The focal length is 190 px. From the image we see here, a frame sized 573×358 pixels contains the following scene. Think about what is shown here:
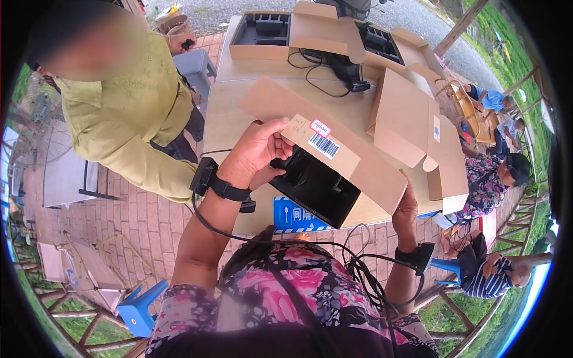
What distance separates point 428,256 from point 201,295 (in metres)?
0.41

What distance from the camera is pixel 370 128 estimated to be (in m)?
0.64

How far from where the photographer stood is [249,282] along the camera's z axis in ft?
0.82

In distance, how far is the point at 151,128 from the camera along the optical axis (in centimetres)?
42.8

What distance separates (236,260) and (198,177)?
0.23 meters

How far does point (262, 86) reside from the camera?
31.9 cm

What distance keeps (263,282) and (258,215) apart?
0.44 m

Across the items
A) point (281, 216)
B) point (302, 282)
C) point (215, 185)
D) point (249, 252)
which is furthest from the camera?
point (281, 216)

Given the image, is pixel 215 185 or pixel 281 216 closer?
pixel 215 185

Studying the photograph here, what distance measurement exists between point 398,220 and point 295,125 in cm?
28.4

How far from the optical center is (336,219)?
51.7 cm

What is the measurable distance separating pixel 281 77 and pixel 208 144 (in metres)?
0.40

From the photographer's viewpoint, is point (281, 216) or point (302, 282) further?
point (281, 216)

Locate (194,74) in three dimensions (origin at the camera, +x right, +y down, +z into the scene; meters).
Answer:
(-0.598, -0.700, 1.009)

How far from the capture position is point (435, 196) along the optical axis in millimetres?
583

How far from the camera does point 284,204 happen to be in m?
0.59

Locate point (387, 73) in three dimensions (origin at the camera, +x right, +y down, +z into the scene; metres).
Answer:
(0.469, -0.462, 0.622)

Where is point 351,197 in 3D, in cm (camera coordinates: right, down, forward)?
(21.3, 6.2, 54.0)

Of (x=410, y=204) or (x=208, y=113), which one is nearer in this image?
(x=410, y=204)

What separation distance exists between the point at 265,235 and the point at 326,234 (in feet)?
3.38

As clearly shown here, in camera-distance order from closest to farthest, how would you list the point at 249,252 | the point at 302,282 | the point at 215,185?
the point at 302,282
the point at 215,185
the point at 249,252

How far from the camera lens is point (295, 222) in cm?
58.6

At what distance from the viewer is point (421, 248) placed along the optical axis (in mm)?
272
